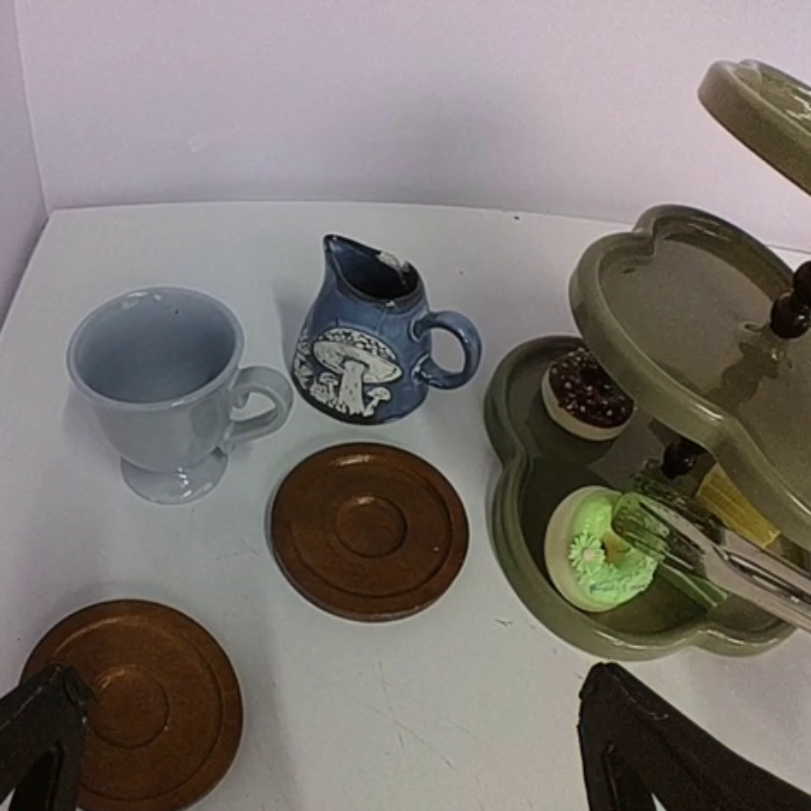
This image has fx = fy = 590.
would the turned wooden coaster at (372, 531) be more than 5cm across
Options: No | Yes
Yes
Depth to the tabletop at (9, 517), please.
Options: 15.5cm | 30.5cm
30.5cm
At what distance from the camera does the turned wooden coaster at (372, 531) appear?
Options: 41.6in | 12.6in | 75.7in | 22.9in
12.6in
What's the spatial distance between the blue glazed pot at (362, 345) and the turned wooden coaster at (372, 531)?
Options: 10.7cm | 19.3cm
10.7cm
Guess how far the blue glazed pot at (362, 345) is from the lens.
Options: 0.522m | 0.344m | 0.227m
0.344m
